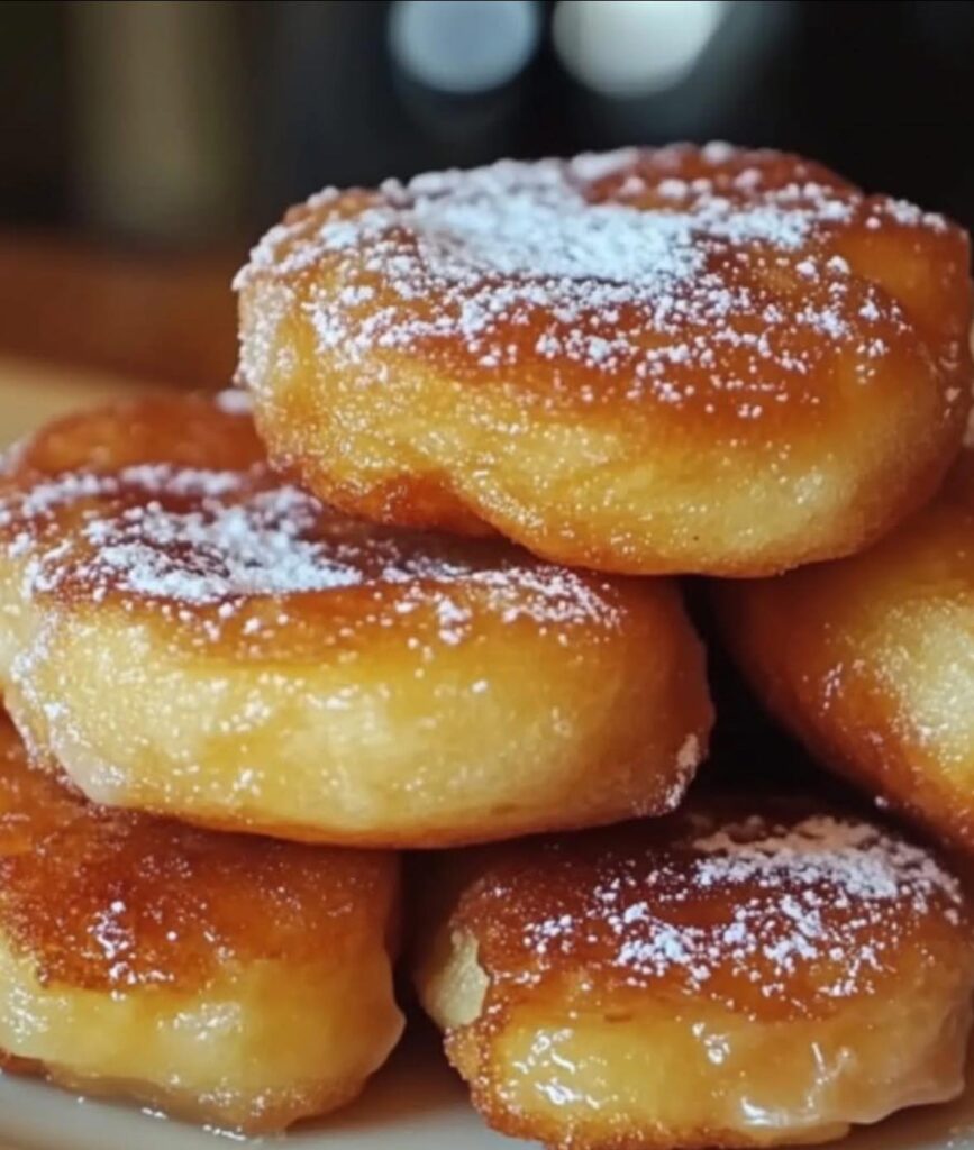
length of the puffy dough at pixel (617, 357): 73 millimetres
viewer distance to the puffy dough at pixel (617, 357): 298 millimetres
